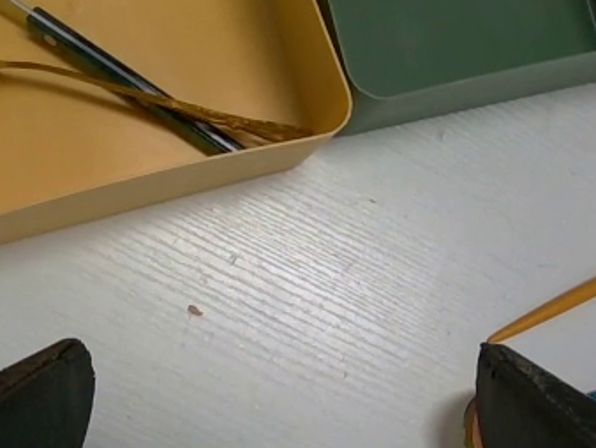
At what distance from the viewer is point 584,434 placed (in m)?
0.09

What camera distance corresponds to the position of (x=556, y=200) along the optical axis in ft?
1.21

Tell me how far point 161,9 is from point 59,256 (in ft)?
0.41

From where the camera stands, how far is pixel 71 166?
0.31 m

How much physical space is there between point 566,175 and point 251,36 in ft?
0.60

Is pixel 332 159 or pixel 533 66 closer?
pixel 533 66

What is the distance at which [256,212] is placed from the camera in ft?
1.08

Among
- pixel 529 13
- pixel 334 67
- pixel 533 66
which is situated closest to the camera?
pixel 334 67

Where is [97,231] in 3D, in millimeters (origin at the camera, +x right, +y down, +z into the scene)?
(-89, 4, 311)

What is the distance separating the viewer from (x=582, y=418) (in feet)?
0.32

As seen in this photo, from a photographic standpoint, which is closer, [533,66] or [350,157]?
[533,66]

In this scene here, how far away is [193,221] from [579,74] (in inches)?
8.20

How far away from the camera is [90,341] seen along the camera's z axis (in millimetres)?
302

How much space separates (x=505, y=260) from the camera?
1.167 ft

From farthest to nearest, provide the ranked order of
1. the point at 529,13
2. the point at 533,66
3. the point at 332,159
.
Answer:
1. the point at 529,13
2. the point at 332,159
3. the point at 533,66

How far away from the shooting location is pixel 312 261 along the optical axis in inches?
13.05

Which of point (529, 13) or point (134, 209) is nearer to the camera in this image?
point (134, 209)

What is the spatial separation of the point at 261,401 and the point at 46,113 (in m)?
0.16

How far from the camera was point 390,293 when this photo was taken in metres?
0.34

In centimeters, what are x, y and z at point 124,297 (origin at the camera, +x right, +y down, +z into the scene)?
(-7.7, 3.3, 30.8)

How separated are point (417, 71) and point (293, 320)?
0.14m

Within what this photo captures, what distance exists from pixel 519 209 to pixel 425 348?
3.57 inches

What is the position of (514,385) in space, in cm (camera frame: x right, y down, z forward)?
(3.8, 2.8, 11.9)
